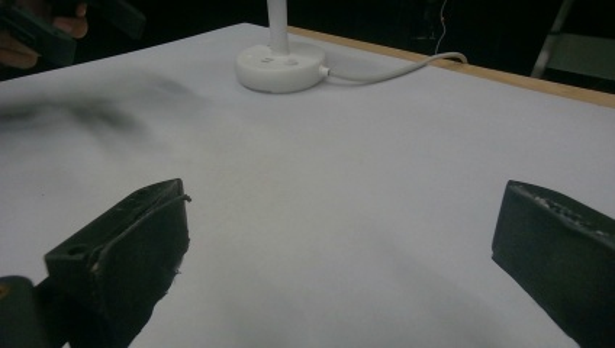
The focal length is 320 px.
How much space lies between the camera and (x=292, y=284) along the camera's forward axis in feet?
0.576

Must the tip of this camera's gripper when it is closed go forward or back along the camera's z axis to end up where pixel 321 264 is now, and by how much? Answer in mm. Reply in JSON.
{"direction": "forward", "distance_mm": 74}

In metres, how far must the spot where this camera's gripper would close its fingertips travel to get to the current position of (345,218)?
0.106

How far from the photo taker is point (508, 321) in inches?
6.13

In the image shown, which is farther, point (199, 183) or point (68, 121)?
point (68, 121)

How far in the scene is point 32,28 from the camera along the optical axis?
0.715 ft

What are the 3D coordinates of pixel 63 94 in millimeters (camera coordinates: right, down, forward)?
(-306, -99, 392)

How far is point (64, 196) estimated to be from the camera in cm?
24.1

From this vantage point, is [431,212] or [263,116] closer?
[431,212]

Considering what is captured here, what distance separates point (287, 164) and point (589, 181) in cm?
23.1

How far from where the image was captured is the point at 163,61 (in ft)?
1.581

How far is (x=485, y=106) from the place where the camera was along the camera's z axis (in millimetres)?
335

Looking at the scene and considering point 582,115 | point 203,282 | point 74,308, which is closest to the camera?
point 74,308

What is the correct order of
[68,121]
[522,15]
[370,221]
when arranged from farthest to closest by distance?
[522,15]
[68,121]
[370,221]

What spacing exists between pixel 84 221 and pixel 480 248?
0.863ft

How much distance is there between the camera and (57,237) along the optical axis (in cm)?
20.8

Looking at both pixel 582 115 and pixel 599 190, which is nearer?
pixel 599 190

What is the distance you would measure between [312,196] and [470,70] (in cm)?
34.1

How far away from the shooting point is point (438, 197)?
22.7 cm

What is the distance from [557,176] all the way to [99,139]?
1.320 ft

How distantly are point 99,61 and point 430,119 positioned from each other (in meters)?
0.499

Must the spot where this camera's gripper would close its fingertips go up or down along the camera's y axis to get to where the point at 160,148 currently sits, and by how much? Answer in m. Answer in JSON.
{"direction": "up", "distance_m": 0.030}

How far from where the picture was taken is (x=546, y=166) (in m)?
0.252

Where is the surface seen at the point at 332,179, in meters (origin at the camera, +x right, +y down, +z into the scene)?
(0.020, 0.004, 0.248)

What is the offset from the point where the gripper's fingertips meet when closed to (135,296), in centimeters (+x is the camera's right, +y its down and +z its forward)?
(-4.4, 1.9, -4.8)

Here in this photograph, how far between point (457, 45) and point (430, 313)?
5.963ft

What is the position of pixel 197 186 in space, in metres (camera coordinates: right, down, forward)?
(-0.085, 0.010, 0.246)
